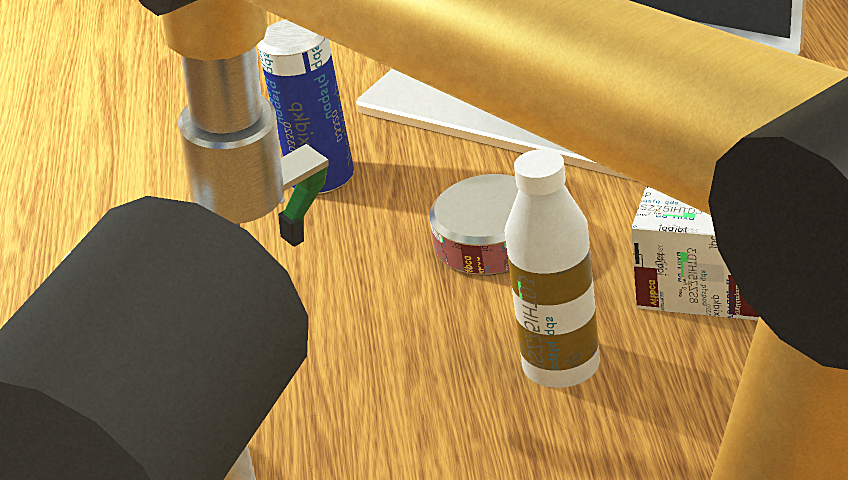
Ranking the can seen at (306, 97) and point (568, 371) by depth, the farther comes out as the can seen at (306, 97).
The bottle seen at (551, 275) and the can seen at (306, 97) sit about 0.30 m from each other.
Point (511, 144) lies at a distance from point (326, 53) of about 0.17 m.
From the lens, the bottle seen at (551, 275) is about 0.95 m away.
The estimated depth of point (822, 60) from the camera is 1.27 m.
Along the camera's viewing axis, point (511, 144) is 1.22 m out.
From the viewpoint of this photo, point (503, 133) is 1.23 m away.
